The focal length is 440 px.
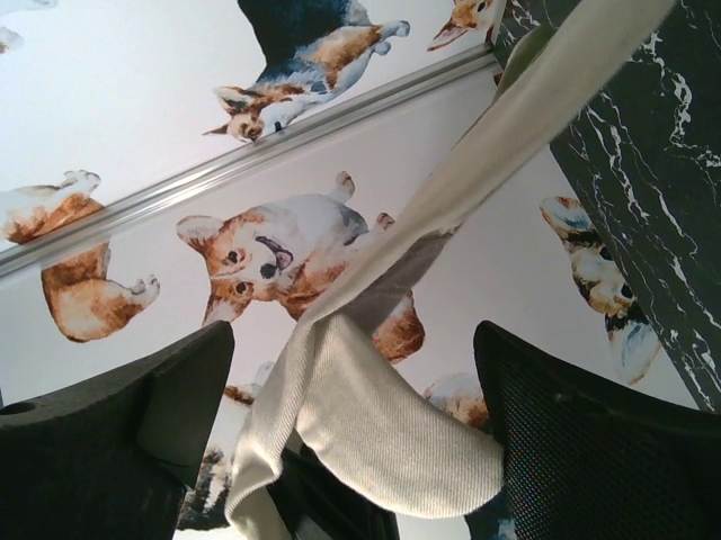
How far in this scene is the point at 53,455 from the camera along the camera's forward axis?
62 mm

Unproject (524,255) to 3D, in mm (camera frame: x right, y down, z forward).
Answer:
(249, -29, 674)

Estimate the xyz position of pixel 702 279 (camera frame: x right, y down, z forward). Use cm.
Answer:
(34.9, 0.5, 44.6)

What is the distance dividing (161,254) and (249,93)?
29.9cm

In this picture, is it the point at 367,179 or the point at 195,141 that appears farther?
the point at 367,179

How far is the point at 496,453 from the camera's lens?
120 mm

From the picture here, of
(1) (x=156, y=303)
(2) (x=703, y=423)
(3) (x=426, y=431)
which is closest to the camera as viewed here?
(2) (x=703, y=423)

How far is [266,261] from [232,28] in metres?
0.331

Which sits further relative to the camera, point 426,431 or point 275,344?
point 275,344

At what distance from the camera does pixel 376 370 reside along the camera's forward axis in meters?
0.131

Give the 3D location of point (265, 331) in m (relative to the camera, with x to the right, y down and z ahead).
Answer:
(-0.148, 0.087, 0.683)

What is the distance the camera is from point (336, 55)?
2.012 ft

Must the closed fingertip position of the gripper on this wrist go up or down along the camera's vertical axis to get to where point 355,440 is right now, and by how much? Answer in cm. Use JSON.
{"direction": "down", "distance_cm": 3.1}

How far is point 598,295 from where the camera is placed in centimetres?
65.1

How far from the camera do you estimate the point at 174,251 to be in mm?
723

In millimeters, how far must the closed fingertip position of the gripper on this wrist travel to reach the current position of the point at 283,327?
549

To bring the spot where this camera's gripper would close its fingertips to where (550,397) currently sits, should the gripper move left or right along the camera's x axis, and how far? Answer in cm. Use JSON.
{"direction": "right", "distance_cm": 4.2}

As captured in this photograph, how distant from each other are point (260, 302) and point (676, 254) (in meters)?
0.548

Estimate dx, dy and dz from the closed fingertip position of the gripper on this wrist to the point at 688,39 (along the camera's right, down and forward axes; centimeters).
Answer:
(26.6, -20.9, 20.3)

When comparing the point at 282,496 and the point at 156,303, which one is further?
the point at 156,303

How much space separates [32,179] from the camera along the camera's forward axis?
1.959ft

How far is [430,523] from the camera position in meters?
0.600

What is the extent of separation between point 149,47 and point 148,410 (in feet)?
1.711

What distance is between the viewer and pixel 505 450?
0.394ft

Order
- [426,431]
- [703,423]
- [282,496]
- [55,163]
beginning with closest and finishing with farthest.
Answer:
1. [703,423]
2. [426,431]
3. [282,496]
4. [55,163]

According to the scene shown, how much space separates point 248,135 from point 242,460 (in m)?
0.620
